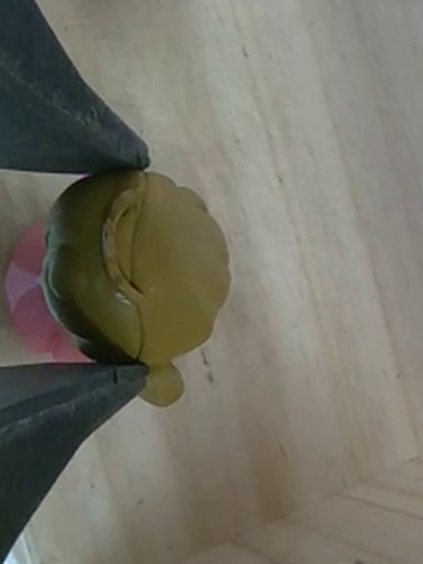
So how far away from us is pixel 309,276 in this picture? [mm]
200 mm
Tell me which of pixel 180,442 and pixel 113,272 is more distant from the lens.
pixel 180,442
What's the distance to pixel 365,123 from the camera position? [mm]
210 mm
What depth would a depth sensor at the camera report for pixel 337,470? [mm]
198 mm
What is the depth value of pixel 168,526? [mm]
181 mm
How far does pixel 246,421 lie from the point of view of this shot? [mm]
190 mm
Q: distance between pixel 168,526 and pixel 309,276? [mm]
70 mm
